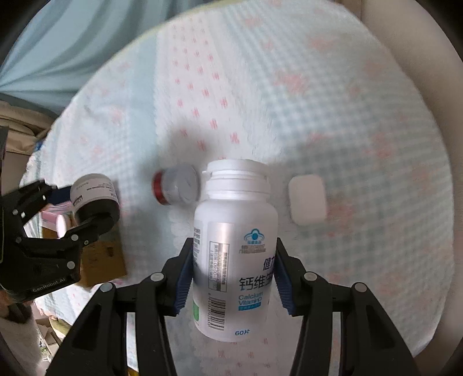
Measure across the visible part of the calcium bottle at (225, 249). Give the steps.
Physical size ≈ 4.3 cm
Endpoints: (193, 249), (275, 251)
Size in the image = √((275 - 193)² + (251 - 249)²) = 82 px
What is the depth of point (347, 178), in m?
0.185
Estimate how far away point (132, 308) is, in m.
0.059
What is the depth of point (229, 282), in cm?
7.9
